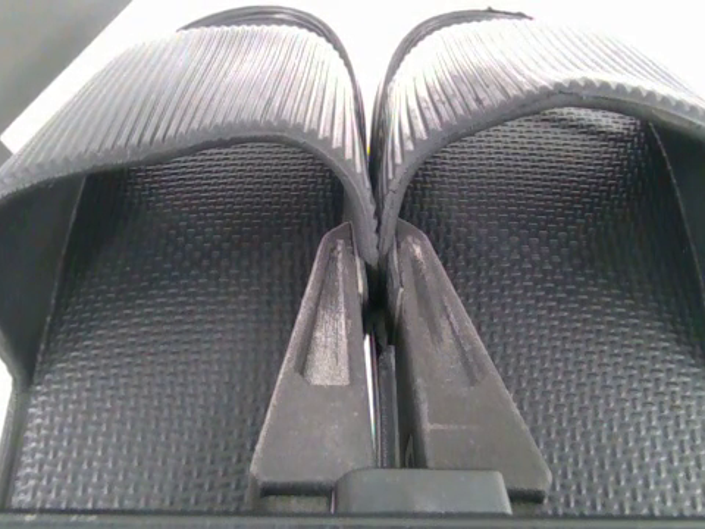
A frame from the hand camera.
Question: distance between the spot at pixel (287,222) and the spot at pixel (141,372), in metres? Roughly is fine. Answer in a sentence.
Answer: Measured point to point, the spot at pixel (287,222) and the spot at pixel (141,372) are 0.05 metres apart.

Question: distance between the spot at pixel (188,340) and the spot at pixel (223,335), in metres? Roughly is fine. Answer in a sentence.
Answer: Measured point to point, the spot at pixel (188,340) and the spot at pixel (223,335) are 0.01 metres apart.

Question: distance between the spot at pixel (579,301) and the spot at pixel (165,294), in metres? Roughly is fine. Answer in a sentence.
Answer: Measured point to point, the spot at pixel (579,301) and the spot at pixel (165,294) are 0.11 metres apart.

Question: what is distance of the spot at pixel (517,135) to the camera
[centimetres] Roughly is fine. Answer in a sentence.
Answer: The spot at pixel (517,135) has a depth from the camera of 14 centimetres.

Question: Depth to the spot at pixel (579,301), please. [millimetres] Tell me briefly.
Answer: The depth of the spot at pixel (579,301) is 127 millimetres.

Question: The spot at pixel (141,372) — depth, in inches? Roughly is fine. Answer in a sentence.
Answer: In this image, the depth of the spot at pixel (141,372) is roughly 5 inches.

